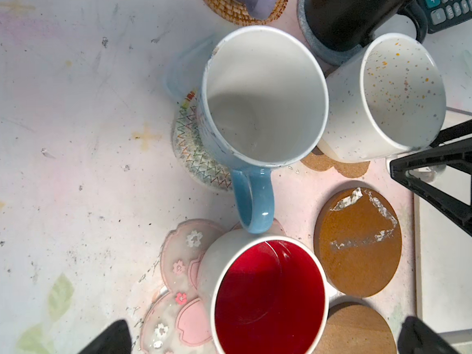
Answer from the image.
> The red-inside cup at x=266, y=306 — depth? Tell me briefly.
Depth: 251 millimetres.
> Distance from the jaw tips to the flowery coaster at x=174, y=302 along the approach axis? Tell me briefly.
103 millimetres from the fingertips.
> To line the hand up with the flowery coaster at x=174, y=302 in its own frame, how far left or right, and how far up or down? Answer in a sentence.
Go 75 millimetres to the left and 113 millimetres down.
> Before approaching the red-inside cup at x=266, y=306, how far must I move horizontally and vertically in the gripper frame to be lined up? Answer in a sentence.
The in-plane displacement from the gripper axis to the red-inside cup at x=266, y=306 amounts to 4 millimetres to the right and 129 millimetres down.
